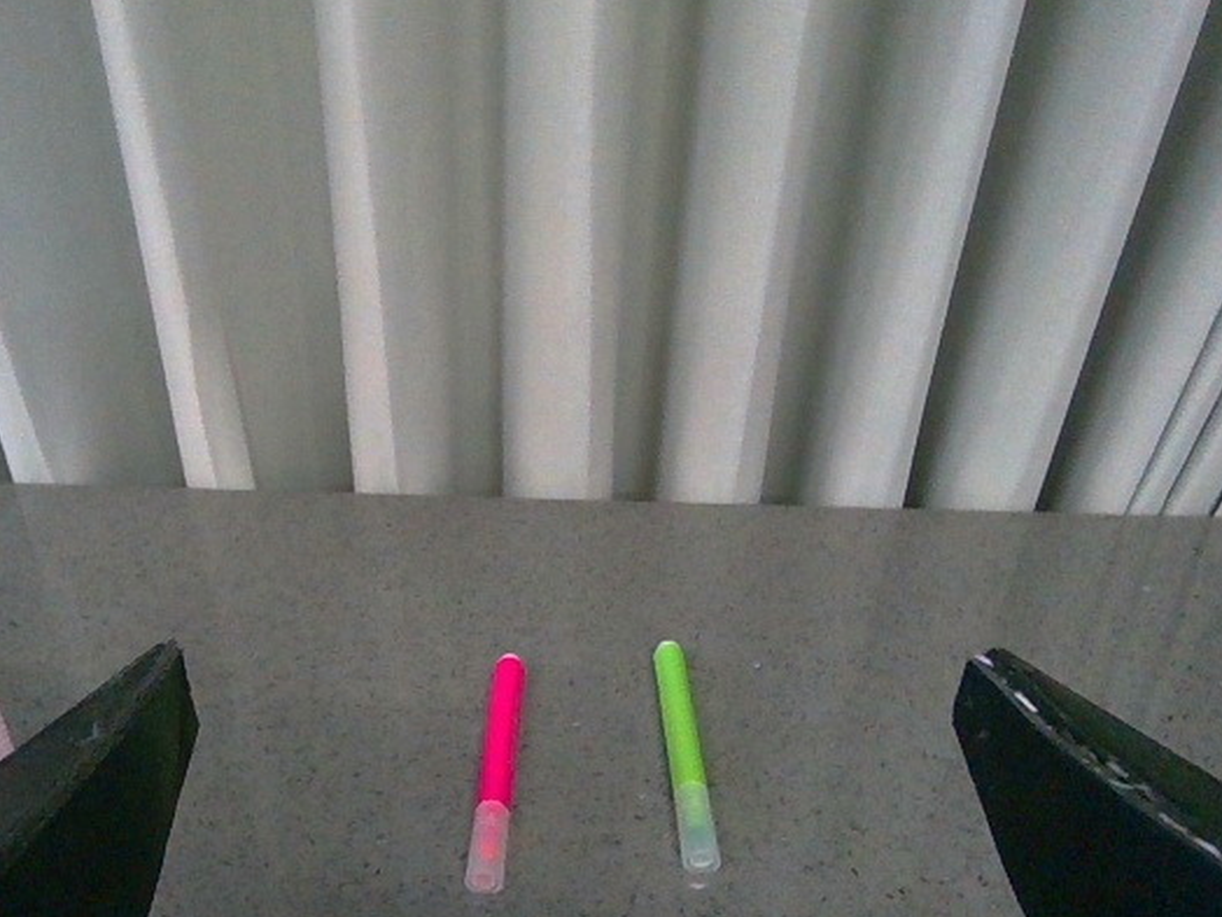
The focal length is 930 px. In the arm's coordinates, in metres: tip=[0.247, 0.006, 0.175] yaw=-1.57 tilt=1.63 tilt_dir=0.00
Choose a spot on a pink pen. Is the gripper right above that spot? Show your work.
Pink pen: at (507, 701)
Spot straight below the gripper: below the picture
Error right in the picture ~ -0.004 m
Error up in the picture ~ 0.276 m
Picture right, in the arm's axes = (cos(yaw), sin(yaw)) = (cos(-1.57), sin(-1.57)) = (0.001, -1.000)
Picture up, in the arm's axes = (-sin(yaw), cos(yaw)) = (1.000, 0.001)
Move = error right * picture right + error up * picture up = -0.004 * (0.001, -1.000) + 0.276 * (1.000, 0.001) = (0.276, 0.004) m
Goal = tip + move = (0.247, 0.006) + (0.276, 0.004) = (0.523, 0.010) m
Distance to move = sqrt(0.276**2 + 0.004**2) = 0.276 m
Lined up (within 0.02 m)? 0.276 >= 0.02, so no
